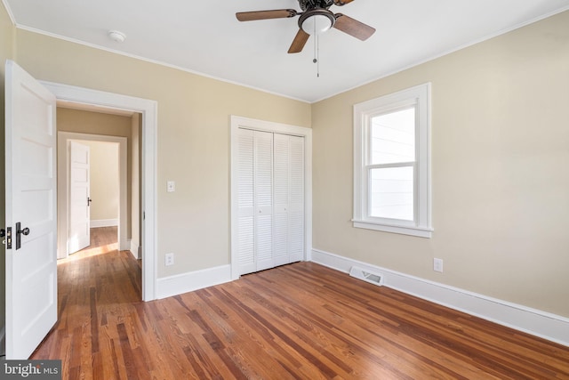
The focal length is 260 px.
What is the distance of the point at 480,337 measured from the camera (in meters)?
2.14

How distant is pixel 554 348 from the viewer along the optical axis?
6.54 ft

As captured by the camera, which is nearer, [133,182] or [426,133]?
[426,133]

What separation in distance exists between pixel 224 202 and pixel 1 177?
197 cm

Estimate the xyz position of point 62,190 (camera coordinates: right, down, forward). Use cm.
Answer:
(-374, 0, 445)

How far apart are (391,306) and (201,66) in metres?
3.31

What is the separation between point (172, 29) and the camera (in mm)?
2277

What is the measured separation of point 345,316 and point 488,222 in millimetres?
1589

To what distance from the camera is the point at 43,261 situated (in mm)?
2105

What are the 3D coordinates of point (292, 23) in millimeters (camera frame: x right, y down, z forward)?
(69, -1367, 2170)

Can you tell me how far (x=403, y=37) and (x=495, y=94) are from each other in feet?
3.21

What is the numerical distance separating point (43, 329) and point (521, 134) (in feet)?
13.8

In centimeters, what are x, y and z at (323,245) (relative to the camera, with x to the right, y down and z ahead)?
(60, 86, 412)

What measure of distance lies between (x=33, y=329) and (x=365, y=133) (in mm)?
3764

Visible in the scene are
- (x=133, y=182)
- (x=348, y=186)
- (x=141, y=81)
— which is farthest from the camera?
(x=133, y=182)

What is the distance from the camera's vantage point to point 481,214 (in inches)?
98.0

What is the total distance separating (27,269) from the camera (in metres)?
1.86

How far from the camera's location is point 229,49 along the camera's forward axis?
2602mm

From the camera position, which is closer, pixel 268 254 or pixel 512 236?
pixel 512 236

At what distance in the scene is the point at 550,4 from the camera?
6.51 ft

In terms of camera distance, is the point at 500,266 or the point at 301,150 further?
the point at 301,150

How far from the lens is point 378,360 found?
187cm

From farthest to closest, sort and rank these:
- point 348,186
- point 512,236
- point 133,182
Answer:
point 133,182, point 348,186, point 512,236
